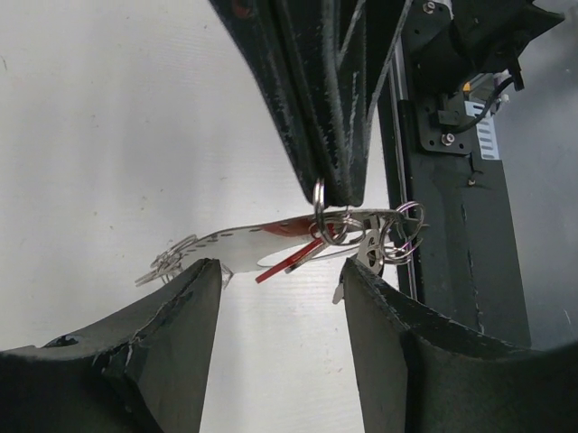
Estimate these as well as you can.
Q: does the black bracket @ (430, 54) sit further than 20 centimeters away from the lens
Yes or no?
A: Yes
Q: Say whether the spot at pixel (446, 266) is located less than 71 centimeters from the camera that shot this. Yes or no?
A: Yes
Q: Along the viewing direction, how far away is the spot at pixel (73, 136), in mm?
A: Approximately 323 millimeters
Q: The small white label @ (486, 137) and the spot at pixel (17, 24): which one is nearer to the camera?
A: The spot at pixel (17, 24)
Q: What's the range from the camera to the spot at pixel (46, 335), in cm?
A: Approximately 29 centimeters
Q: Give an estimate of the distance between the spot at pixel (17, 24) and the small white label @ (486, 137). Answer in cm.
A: Approximately 49 centimeters
